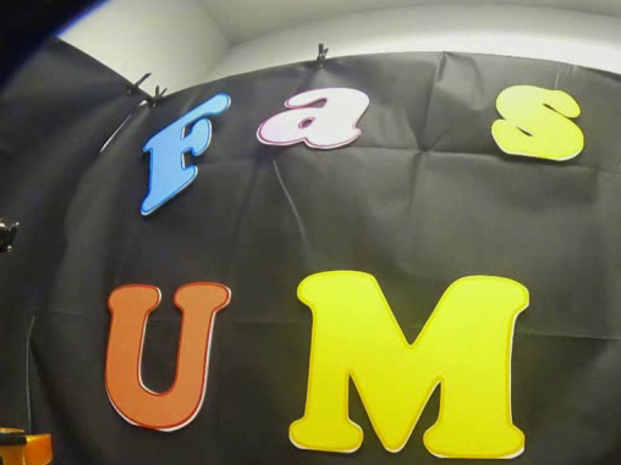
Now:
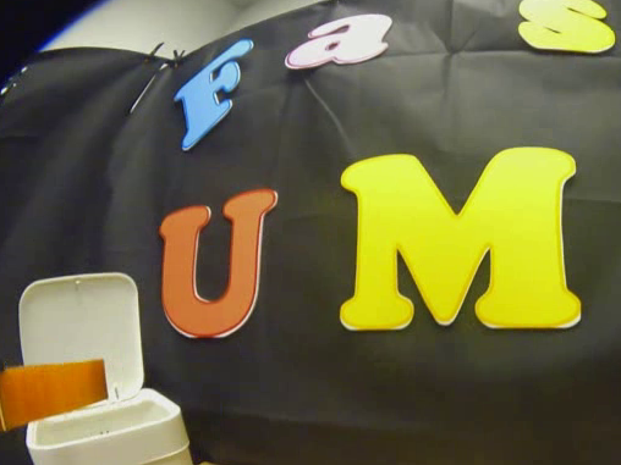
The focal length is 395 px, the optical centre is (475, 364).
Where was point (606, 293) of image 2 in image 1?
[549, 425]
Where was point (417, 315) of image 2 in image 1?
[366, 441]
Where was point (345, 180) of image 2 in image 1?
[301, 292]
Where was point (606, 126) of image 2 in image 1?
[562, 249]
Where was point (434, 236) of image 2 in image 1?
[387, 364]
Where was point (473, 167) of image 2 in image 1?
[430, 293]
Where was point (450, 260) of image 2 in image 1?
[401, 390]
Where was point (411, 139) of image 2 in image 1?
[371, 251]
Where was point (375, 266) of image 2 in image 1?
[327, 390]
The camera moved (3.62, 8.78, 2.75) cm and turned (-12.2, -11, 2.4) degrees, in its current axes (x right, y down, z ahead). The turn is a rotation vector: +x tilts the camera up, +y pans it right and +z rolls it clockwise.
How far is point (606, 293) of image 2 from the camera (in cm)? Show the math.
In image 1: (549, 425)
Lens distortion: too large to triangulate
Estimated depth: about 53.8 cm
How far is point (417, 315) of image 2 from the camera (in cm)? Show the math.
In image 1: (366, 441)
Lens distortion: too large to triangulate
Estimated depth: about 57.8 cm
